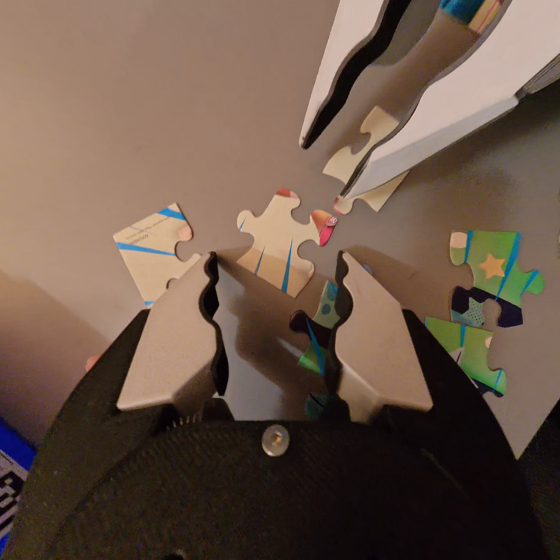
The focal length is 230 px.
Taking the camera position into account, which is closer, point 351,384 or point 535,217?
point 351,384

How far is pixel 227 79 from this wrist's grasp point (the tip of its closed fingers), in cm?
12.7

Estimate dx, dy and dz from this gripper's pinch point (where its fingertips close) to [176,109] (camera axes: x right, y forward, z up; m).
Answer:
(-0.070, 0.006, 0.100)

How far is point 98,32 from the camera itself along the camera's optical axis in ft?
0.53

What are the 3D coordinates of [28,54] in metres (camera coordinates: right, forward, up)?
(-0.172, 0.161, 0.154)

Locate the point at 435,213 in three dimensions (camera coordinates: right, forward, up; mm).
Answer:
(100, 152, 43)

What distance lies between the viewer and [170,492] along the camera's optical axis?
1.69 inches

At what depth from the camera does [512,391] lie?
144 millimetres

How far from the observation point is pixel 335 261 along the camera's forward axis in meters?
0.15

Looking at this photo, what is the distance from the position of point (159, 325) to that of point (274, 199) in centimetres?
10.6

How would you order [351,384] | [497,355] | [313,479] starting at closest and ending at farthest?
[313,479] < [351,384] < [497,355]

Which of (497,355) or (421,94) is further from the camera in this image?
(497,355)

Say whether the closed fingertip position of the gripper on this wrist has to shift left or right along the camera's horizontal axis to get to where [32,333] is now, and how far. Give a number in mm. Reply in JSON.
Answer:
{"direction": "left", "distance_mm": 158}

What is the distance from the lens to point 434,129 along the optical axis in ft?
0.28

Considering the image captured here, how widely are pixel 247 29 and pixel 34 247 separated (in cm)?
20.4

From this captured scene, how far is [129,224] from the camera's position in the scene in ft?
0.51

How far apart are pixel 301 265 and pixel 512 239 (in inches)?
5.34

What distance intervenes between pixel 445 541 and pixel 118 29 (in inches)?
11.16

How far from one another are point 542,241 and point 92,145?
300 mm

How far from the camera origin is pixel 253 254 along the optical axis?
0.15 m

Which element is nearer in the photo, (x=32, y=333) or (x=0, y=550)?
(x=0, y=550)

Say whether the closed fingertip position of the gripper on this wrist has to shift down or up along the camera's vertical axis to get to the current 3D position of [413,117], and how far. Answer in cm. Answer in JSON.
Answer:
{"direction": "up", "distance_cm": 4.6}

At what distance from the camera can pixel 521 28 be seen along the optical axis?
6.6cm

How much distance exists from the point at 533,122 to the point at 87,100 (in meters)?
0.30

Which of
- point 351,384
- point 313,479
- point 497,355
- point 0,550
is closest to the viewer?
point 313,479

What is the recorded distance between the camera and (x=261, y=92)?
158 millimetres

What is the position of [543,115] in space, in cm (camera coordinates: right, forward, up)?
(17.3, 15.4, 10.8)
